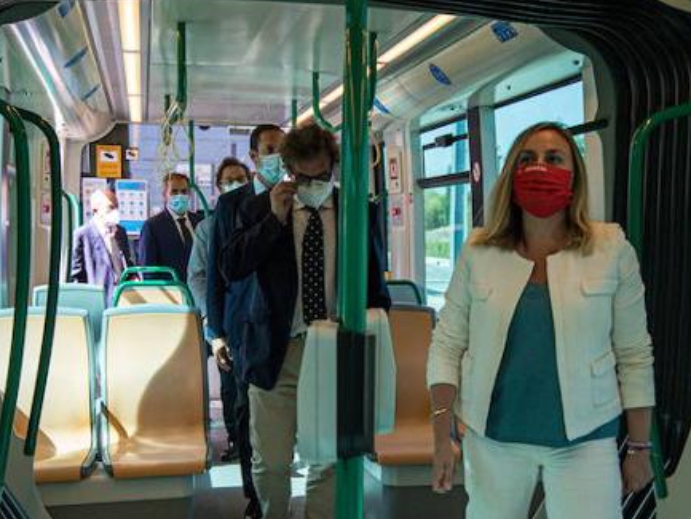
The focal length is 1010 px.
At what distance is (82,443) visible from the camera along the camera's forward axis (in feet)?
15.2

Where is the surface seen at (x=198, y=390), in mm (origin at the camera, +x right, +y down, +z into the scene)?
(-689, 631, 4845)

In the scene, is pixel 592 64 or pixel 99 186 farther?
pixel 99 186

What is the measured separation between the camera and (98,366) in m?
5.19

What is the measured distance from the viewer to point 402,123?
8.22m

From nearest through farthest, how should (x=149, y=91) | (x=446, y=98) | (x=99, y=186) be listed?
1. (x=446, y=98)
2. (x=149, y=91)
3. (x=99, y=186)

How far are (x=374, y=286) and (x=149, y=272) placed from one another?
3662 mm

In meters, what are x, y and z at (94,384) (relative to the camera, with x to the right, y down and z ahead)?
(-1.18, 0.60, 4.85)

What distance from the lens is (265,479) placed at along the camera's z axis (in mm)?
4230

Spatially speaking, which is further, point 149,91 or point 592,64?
point 149,91

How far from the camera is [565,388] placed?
256 cm

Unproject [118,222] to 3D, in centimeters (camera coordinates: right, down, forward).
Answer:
(-246, -38, 1138)

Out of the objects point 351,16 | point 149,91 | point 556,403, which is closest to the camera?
point 351,16

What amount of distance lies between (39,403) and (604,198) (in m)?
2.17

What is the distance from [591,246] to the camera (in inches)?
104

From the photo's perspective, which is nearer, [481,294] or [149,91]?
[481,294]

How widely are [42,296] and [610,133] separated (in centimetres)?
380

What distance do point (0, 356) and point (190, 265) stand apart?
37.4 inches

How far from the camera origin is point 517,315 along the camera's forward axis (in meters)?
2.67

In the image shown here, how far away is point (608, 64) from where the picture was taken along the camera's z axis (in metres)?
3.58

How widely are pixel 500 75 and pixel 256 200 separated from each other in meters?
2.52

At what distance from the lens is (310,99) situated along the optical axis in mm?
8973

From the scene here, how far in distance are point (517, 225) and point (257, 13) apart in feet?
10.3
